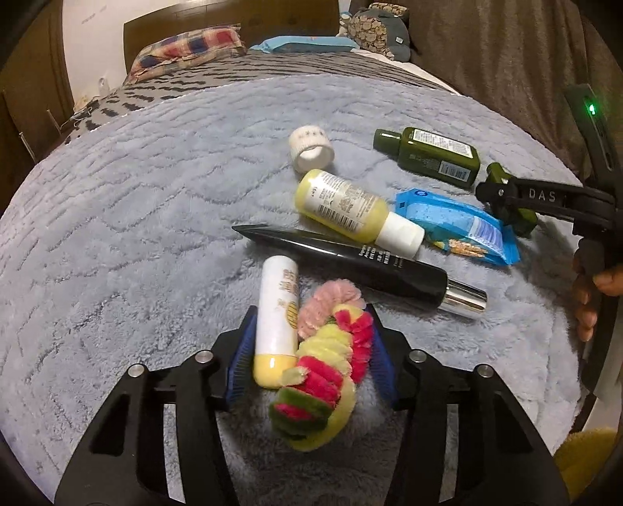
<question>Tell me how much more distant the grey plush blanket near (136, 202) is than the white cap near (400, 236).</question>
<answer>Approx. 3 cm.</answer>
<question>farther from camera: the dark green bottle near (428, 156) than the point at (359, 311)?</question>
<answer>Yes.</answer>
<question>For this image, determine the depth of the blue wrapper near (460, 226).</question>
<answer>Approx. 13 cm.</answer>
<question>Estimate, in the real 3D scene, the distance from the white roll near (312, 150) to the yellow cap near (271, 371).</question>
<answer>Approx. 15 cm.</answer>
<question>Does the yellow cap near (271, 371) or the point at (236, 178) sit farther from the camera?</question>
<answer>The point at (236, 178).</answer>
<question>Is distance camera to the silver cap near (465, 300) smaller than 4.8 cm?</question>
<answer>No.</answer>
